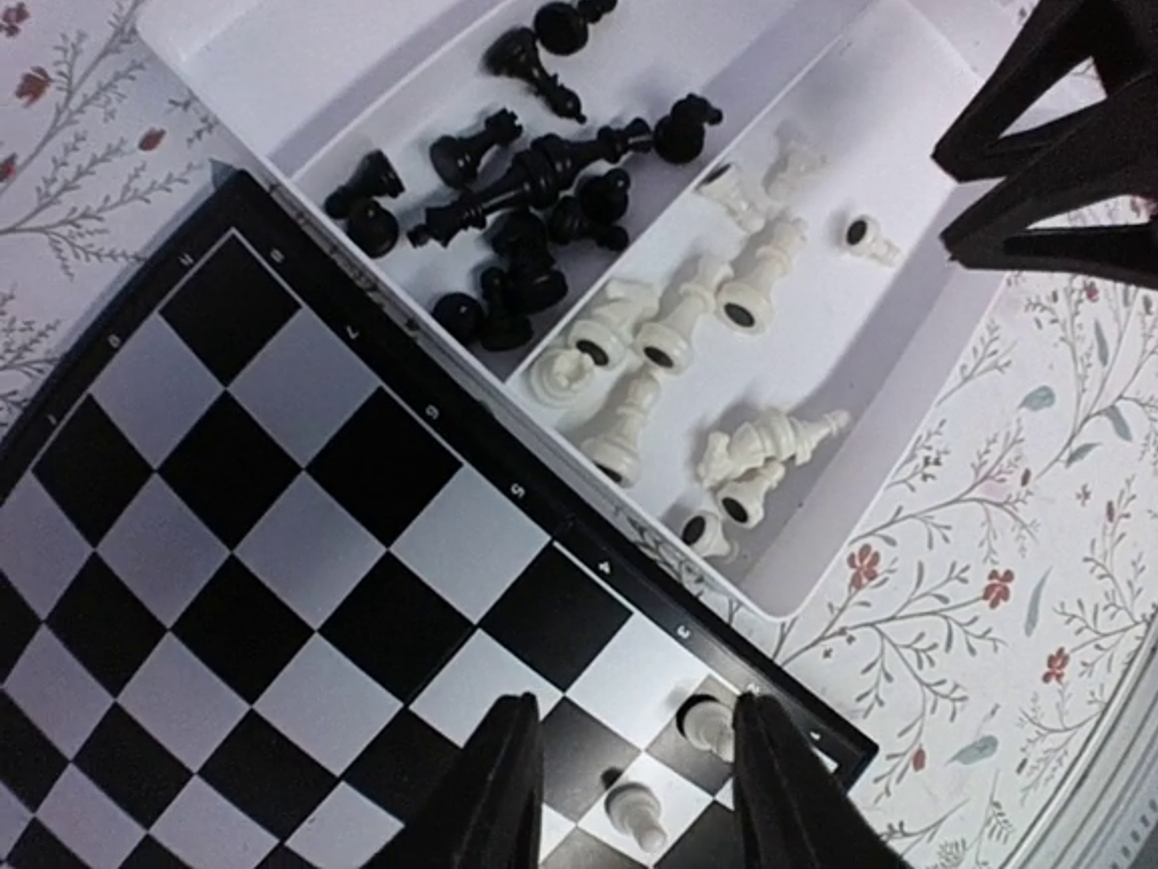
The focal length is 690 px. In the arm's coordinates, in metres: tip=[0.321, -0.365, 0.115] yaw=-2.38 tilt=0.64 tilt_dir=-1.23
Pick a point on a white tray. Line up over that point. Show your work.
White tray: at (332, 35)
Where the gripper would land: (541, 606)
Gap right in the image: about -0.074 m
Gap up in the image: about 0.179 m
Image right, in the arm's axes = (cos(yaw), sin(yaw)) = (cos(-2.38), sin(-2.38)) = (-0.724, -0.690)
Image up, in the arm's axes = (-sin(yaw), cos(yaw)) = (0.690, -0.724)
Move = gap right * image right + gap up * image up = -0.074 * (-0.724, -0.690) + 0.179 * (0.690, -0.724) = (0.177, -0.079) m
Target = tip + move = (0.321, -0.365) + (0.177, -0.079) = (0.498, -0.444) m
Length of the move = sqrt(0.177^2 + (-0.079)^2) = 0.194 m
Lined up already (within 0.02 m)? 0.194 >= 0.02, so no
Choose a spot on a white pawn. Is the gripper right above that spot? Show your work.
White pawn: at (747, 308)
Where the gripper would land: (541, 606)
Gap right in the image: about 0.063 m
Gap up in the image: about 0.088 m
Image right, in the arm's axes = (cos(yaw), sin(yaw)) = (cos(-2.38), sin(-2.38)) = (-0.724, -0.690)
Image up, in the arm's axes = (-sin(yaw), cos(yaw)) = (0.690, -0.724)
Move = gap right * image right + gap up * image up = 0.063 * (-0.724, -0.690) + 0.088 * (0.690, -0.724) = (0.015, -0.107) m
Target = tip + move = (0.321, -0.365) + (0.015, -0.107) = (0.336, -0.472) m
Length of the move = sqrt(0.015^2 + (-0.107)^2) = 0.108 m
Lined up (within 0.02 m)? 0.108 >= 0.02, so no
